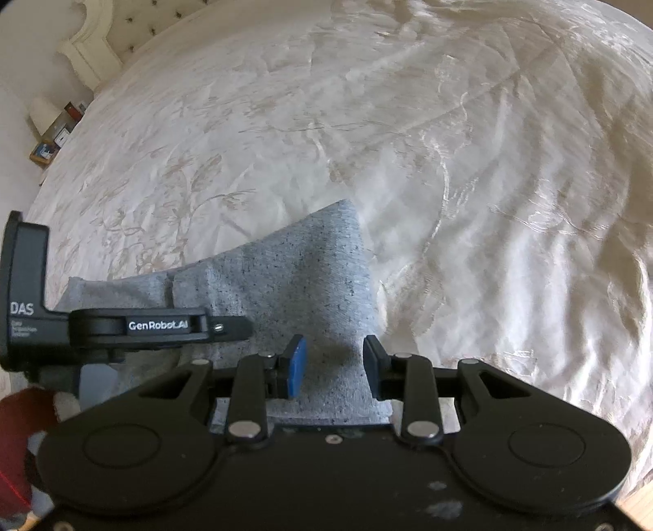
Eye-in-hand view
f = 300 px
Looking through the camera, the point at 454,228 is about 22.6 centimeters away.
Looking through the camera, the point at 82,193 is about 50.9 centimeters away.
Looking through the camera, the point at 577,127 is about 21.1 centimeters away.
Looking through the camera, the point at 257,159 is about 33.1 centimeters away.
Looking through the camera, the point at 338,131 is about 31.4 centimeters away.
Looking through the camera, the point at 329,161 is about 29.6 centimeters away.
